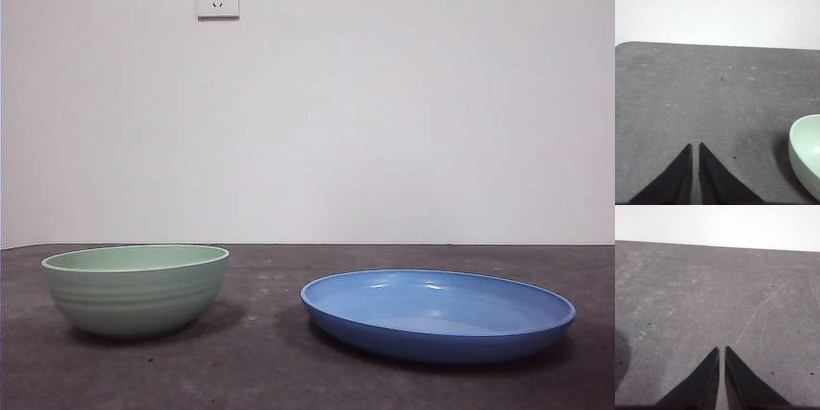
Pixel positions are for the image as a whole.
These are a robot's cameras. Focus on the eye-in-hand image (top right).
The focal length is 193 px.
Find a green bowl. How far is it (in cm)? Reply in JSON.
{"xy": [812, 153], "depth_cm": 27.4}
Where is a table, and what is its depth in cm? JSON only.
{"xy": [620, 44], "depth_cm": 67.6}
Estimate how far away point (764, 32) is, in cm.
67.8
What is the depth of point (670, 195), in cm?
7.1
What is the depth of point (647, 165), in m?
0.253
